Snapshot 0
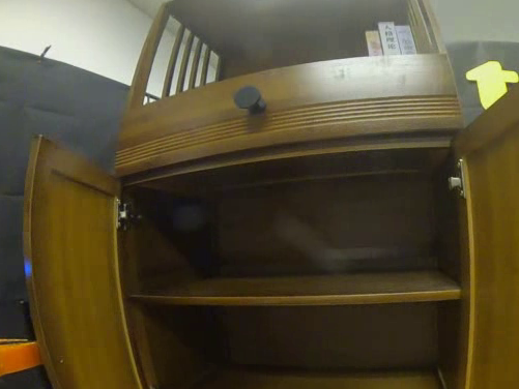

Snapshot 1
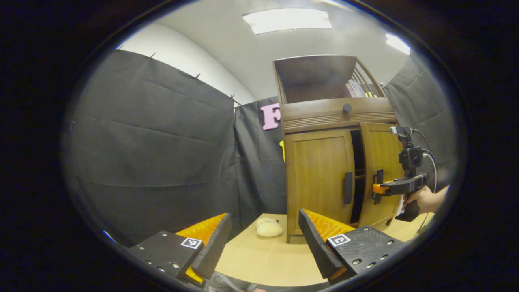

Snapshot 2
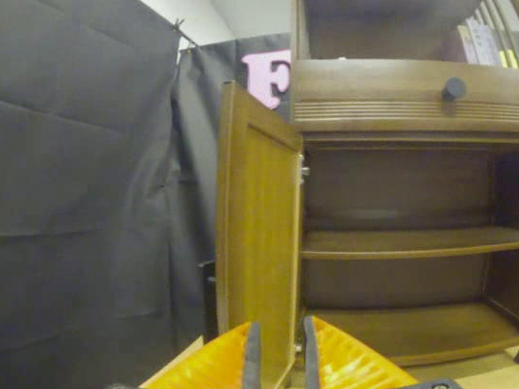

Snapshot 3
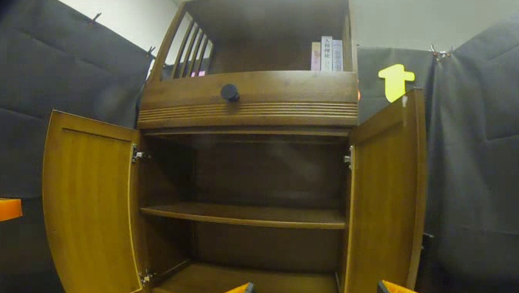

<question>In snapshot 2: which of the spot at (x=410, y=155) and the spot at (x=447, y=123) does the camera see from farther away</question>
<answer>spot at (x=410, y=155)</answer>
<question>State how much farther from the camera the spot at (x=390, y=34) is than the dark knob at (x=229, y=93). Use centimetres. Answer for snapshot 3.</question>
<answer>73.5</answer>
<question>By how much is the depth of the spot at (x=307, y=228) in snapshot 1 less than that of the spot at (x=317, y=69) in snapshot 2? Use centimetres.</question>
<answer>40.8</answer>
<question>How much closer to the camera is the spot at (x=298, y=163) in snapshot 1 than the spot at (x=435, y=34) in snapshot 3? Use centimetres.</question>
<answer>87.0</answer>
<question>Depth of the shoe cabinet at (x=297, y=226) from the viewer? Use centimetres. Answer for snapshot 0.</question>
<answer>78.0</answer>
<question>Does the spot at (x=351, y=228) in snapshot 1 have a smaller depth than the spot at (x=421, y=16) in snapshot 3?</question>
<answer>Yes.</answer>
